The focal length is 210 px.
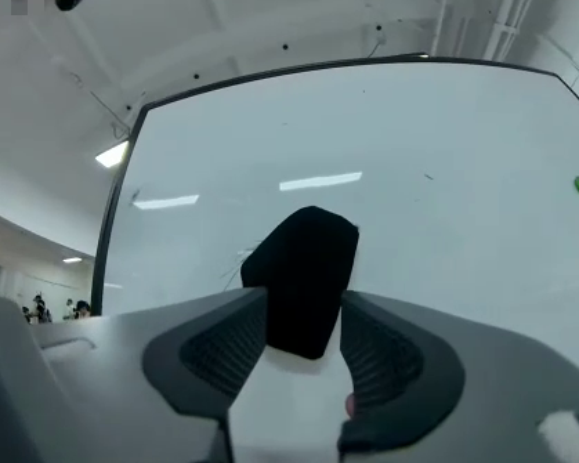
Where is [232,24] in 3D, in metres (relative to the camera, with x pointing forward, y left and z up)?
(1.446, 0.629, 2.062)

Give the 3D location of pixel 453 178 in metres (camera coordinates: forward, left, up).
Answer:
(0.218, -0.213, 0.059)

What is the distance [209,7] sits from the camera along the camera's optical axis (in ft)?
4.072

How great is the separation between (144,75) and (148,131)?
2.660 m

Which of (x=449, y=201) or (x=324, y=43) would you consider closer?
(x=449, y=201)

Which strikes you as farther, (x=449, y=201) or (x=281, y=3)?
(x=281, y=3)

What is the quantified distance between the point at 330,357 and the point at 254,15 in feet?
8.440

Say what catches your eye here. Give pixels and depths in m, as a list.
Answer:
- whiteboard (435,198): 0.215 m
- eraser (307,266): 0.160 m

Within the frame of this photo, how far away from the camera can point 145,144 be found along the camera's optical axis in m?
0.304

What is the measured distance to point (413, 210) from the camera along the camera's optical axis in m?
0.215

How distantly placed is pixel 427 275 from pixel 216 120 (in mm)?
362

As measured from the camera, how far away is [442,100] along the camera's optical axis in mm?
262

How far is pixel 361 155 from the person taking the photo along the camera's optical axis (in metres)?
0.245

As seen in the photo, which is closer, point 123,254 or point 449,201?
point 449,201

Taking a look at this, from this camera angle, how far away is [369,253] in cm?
20.8

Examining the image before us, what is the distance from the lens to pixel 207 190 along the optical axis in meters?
0.256

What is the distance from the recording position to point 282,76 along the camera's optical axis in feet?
1.047

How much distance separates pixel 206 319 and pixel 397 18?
294.9 cm
